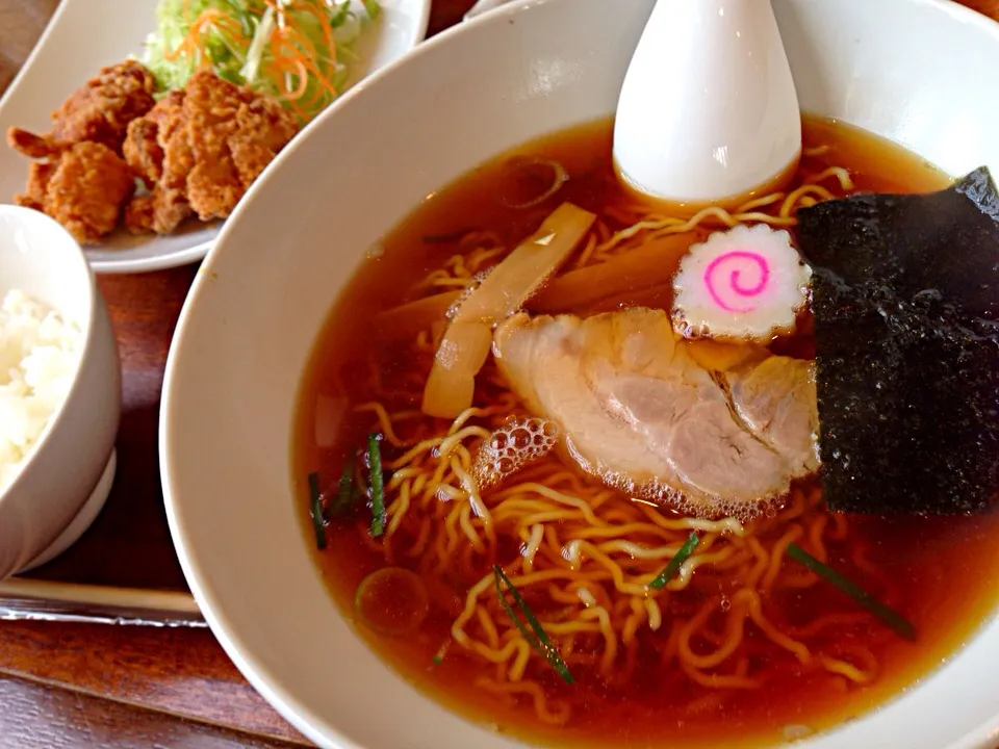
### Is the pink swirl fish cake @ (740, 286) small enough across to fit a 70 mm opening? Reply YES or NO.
YES

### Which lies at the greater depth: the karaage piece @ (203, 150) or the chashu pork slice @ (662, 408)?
the karaage piece

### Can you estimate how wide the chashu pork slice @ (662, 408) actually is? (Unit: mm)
37 mm

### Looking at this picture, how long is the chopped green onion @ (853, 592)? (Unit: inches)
1.3 in

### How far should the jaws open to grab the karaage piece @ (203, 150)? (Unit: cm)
3.6 cm

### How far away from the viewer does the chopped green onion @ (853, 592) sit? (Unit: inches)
11.2 in

